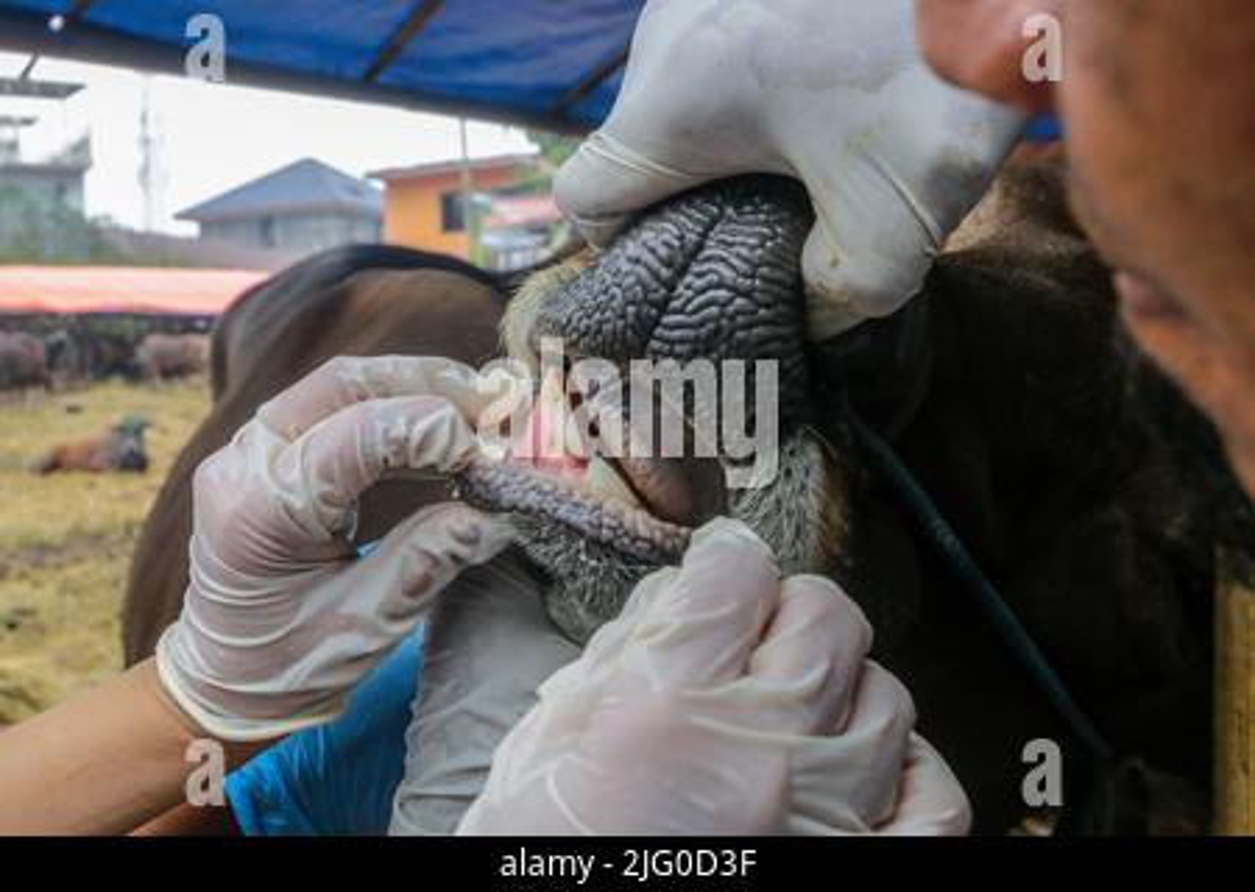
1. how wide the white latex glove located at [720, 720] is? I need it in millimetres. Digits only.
113
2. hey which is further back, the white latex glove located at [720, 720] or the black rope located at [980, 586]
black rope
